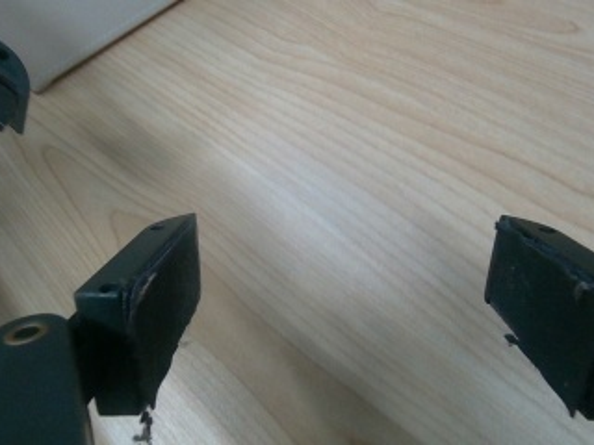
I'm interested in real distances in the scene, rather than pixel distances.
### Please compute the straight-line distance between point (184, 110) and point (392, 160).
Around 104 mm.

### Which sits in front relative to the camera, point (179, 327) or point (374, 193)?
Point (179, 327).

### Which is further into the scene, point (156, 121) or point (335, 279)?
Point (156, 121).

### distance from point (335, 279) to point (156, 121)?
Around 119 mm.

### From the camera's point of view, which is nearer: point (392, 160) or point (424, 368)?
Point (424, 368).

